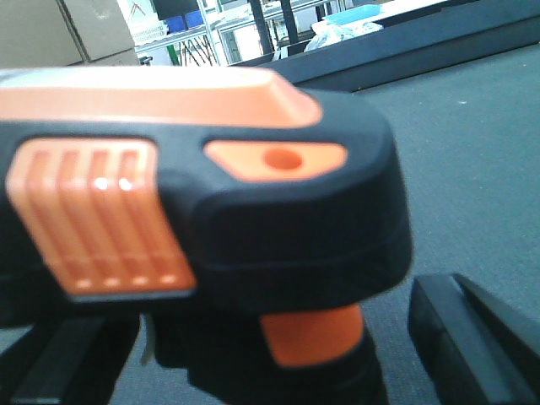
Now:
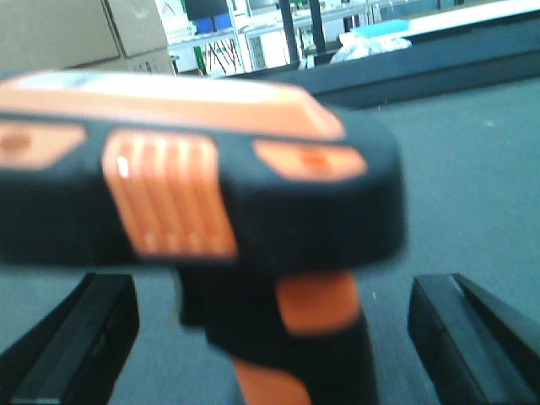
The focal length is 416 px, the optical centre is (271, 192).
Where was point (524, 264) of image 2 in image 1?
[505, 247]
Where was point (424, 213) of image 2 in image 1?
hidden
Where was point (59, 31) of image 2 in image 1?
[16, 39]
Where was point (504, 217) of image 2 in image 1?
[483, 198]
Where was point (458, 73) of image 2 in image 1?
[429, 54]
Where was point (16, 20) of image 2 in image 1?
out of view
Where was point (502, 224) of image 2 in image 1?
[481, 207]
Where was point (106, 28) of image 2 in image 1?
[65, 32]
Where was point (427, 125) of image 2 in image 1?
[401, 109]
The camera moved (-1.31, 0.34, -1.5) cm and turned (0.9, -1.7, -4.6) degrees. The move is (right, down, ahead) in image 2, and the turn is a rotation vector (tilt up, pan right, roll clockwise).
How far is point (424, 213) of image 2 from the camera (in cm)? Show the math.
In image 1: hidden, so can't triangulate
Estimated depth ≈ 35.7 cm
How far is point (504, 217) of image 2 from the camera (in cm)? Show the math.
In image 1: (483, 198)
Lens distortion: small
With the camera's turn undone = (483, 198) rotated by (-0.9, 1.7, 4.6) degrees = (497, 222)
Parallax in x = 497 - 504 = -7 px, too small to triangulate
Estimated depth ≈ 32.7 cm
